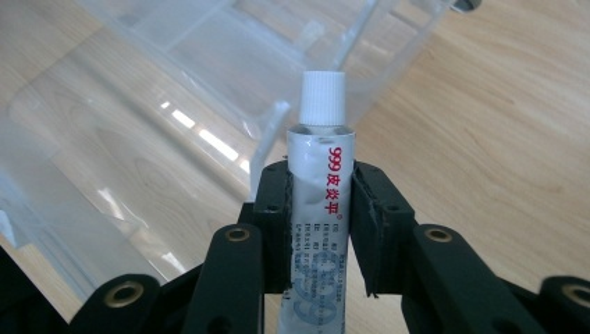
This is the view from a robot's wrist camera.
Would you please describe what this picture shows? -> A white tube with red and dark printing is held upright between black gripper fingers, with a clear plastic container on a wood-grain surface behind it.
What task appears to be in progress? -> The gripper appears to be grasping and holding a tube.
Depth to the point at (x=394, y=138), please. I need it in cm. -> About 30 cm
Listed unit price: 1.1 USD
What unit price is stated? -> 1.1 USD
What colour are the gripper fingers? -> Black
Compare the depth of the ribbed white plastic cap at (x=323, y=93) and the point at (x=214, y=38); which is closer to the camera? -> The ribbed white plastic cap at (x=323, y=93)
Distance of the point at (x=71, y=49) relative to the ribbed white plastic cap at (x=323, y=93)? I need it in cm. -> About 38 cm
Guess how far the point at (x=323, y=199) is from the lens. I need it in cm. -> About 9 cm
